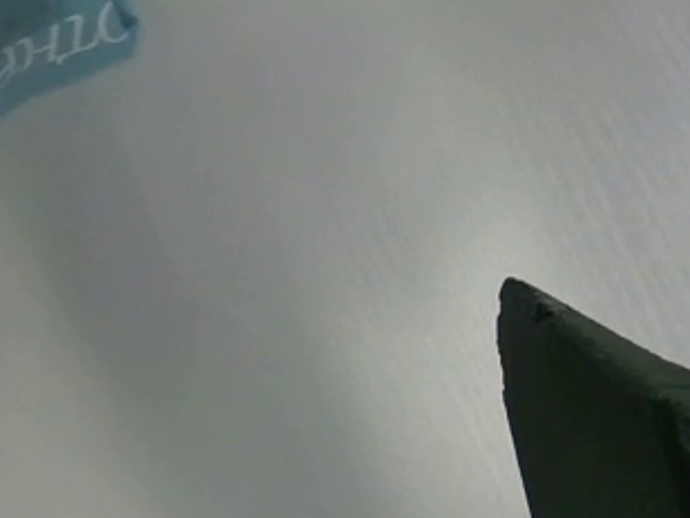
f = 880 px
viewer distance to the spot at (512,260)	31.6 cm.
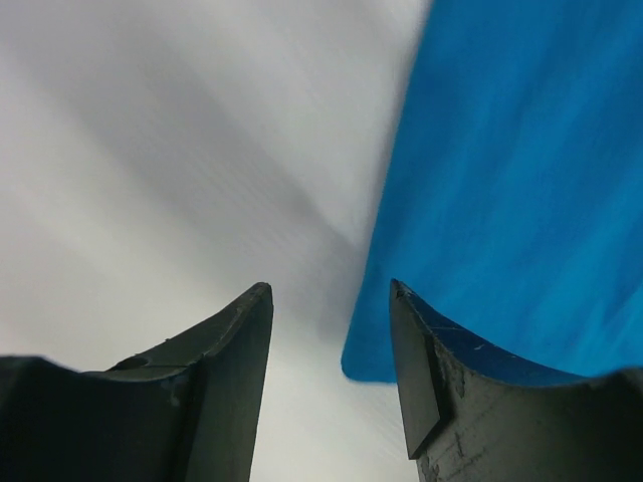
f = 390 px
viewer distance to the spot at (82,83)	15.1 cm.
